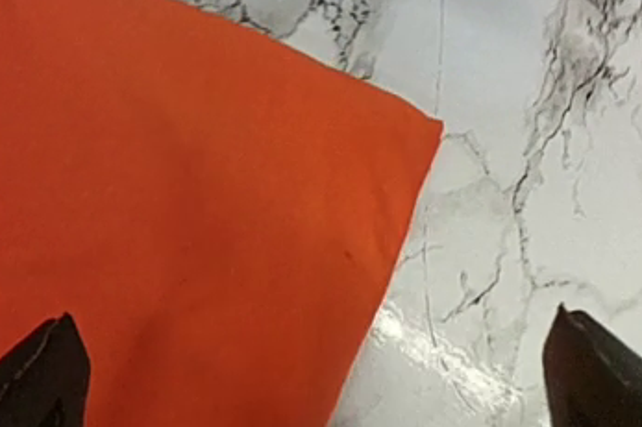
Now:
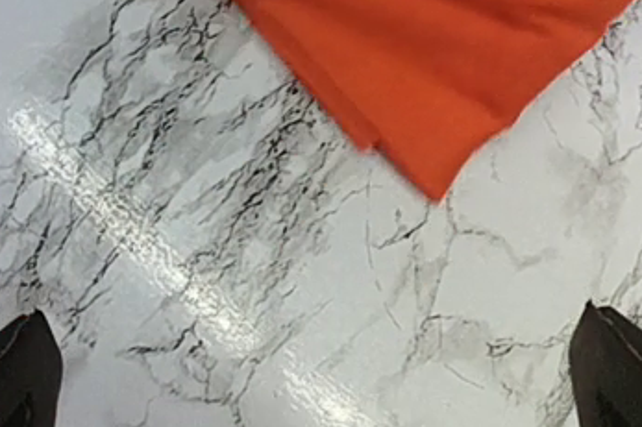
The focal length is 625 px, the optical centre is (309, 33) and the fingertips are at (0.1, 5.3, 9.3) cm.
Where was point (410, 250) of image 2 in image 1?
[480, 317]
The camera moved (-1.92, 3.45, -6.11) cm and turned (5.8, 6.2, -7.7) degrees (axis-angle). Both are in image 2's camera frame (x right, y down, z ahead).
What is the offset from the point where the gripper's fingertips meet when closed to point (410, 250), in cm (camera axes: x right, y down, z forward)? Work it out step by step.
Same point in image 1: (480, 317)
Lens distortion: too large to triangulate
Depth: about 25.7 cm
Right of the camera: about 4.4 cm
Down from the camera: about 9.4 cm
From the fingertips = (right, down, depth) - fingertips = (4.4, 9.4, 25.7) - (0.1, 5.3, 9.3) = (4.3, 4.1, 16.4) cm
Between the fingers? no
